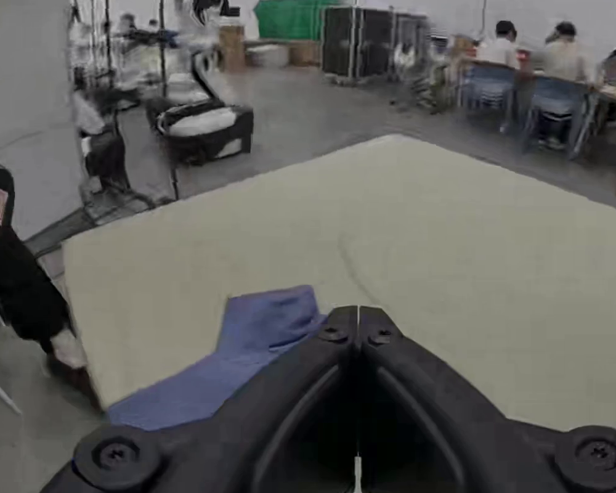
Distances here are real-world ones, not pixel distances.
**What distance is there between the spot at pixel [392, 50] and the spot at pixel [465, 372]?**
595.9 centimeters.

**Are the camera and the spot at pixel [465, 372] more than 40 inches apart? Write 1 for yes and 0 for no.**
0

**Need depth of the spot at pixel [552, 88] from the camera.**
220.9 centimeters.

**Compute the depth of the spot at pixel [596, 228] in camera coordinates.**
86.5 centimeters.

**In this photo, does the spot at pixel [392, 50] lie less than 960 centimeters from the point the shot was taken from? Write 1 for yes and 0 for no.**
1

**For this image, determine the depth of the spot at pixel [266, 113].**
374.4 centimeters.

